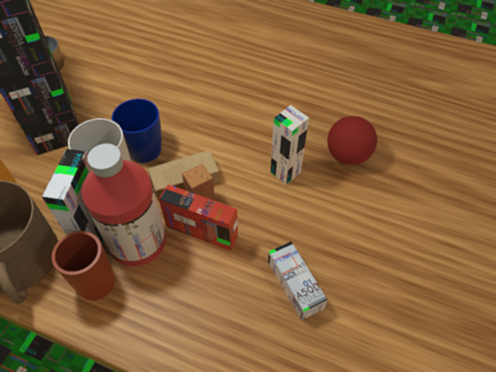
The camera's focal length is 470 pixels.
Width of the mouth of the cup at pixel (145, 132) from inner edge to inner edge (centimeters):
5.6
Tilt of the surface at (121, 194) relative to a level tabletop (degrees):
57
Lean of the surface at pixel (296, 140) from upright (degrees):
0
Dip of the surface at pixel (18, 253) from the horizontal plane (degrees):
90
